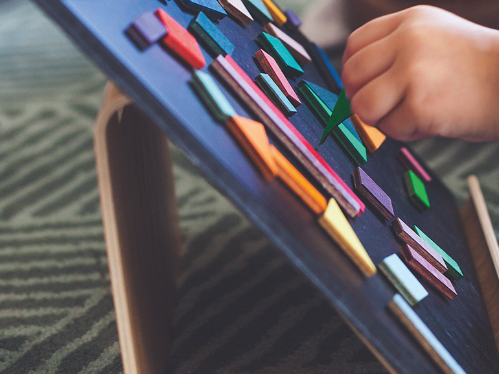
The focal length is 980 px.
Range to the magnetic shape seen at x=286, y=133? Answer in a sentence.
In camera coordinates, the magnetic shape seen at x=286, y=133 has a depth of 45.3 cm.

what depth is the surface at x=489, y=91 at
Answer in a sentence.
The surface at x=489, y=91 is at a depth of 45.8 cm.

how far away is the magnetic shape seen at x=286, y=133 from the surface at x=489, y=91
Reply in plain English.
Straight-line distance, the surface at x=489, y=91 to the magnetic shape seen at x=286, y=133: 9.7 cm.

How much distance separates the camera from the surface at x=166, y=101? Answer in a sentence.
The surface at x=166, y=101 lies at roughly 40.0 cm from the camera.

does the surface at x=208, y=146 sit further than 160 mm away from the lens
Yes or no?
Yes.

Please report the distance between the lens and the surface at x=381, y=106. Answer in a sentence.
Seen from the camera, the surface at x=381, y=106 lies at a depth of 45.3 cm.

